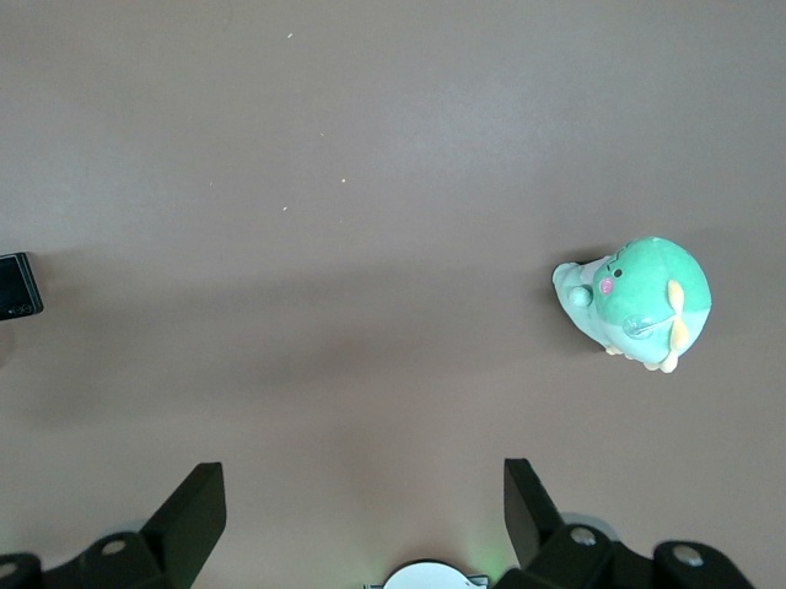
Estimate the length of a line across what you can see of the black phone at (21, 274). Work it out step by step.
True span ≈ 8.5 cm
Edges: (21, 253), (21, 315)
Span in pixels = 315 - 253 = 62 px
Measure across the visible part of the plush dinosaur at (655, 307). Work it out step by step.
True span ≈ 13.3 cm
Edges: (592, 261), (696, 337)
Span in pixels = √((696 - 592)² + (337 - 261)²) = 129 px
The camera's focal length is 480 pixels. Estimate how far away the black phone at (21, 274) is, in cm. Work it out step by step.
Distance from the camera = focal length · true span / span in pixels = 480 · 8.5 / 62 = 65.8 cm
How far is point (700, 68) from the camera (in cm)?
54.8
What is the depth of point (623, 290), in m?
0.46
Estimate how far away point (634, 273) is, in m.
0.45
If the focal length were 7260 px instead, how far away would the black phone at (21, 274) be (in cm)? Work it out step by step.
Distance from the camera = focal length · true span / span in pixels = 7260 · 8.5 / 62 = 995.3 cm
